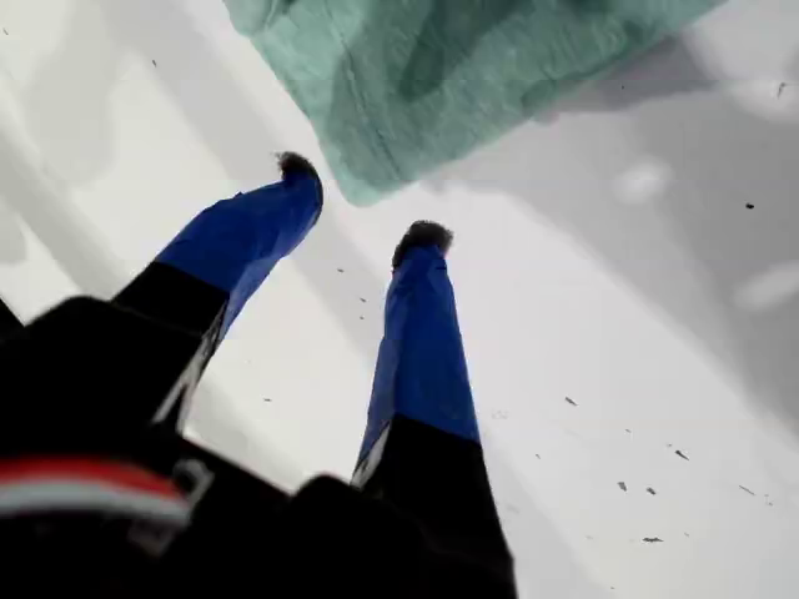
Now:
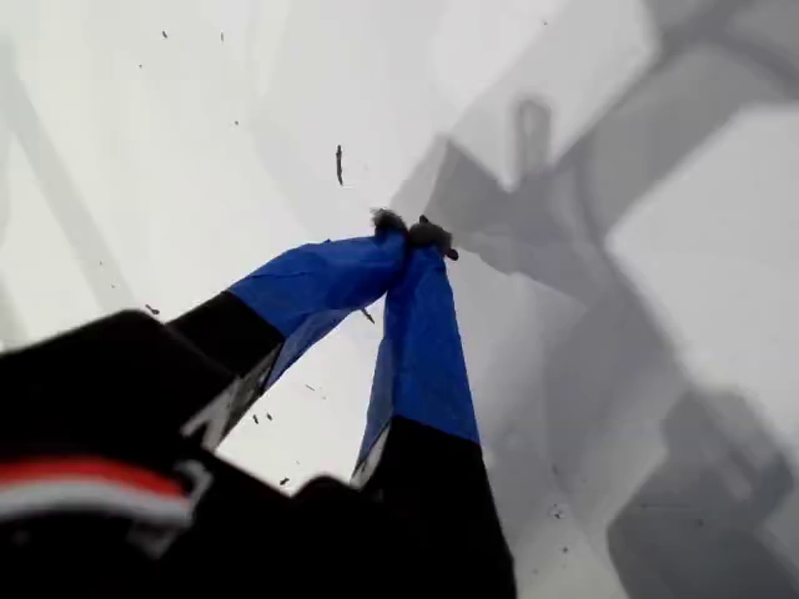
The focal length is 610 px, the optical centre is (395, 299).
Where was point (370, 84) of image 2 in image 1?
out of view
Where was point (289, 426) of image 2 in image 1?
[676, 494]
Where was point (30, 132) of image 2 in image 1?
[218, 90]
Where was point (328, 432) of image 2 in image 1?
[748, 514]
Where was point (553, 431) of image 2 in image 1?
out of view
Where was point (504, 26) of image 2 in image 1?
out of view
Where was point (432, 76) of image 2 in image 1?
out of view
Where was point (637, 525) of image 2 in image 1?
out of view
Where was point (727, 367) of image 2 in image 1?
out of view
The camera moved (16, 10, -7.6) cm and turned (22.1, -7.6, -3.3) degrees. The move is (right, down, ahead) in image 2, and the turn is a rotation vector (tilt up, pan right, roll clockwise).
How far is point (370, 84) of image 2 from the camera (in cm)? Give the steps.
Same point in image 1: out of view, so can't triangulate
Depth ≈ 17.1 cm
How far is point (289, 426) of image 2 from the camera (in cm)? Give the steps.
Same point in image 1: (676, 494)
Lens distortion: small
Corrected for the turn = (676, 494) rotated by (-22.1, 7.6, 3.3) degrees = (850, 871)
Disparity in x = 850 - 289 = 561 px
Pixels from centre = 850 - 395 = 455 px
Depth = (focal length * move right - pixels from centre * move ahead) / disparity = (610 * 16 - 455 * (-7.6)) / 561 = (9760 - (-3458)) / 561 = 13218 / 561 = 23.6 cm
